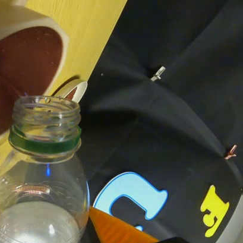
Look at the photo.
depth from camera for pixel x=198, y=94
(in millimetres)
1021 mm or so.
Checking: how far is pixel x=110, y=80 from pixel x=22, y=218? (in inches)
Looks like 38.1 in.
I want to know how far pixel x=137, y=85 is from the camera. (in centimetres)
It's about 103.4 cm away.
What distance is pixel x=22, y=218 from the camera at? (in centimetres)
Roughly 7.9 cm from the viewpoint.
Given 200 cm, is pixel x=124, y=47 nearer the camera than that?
yes
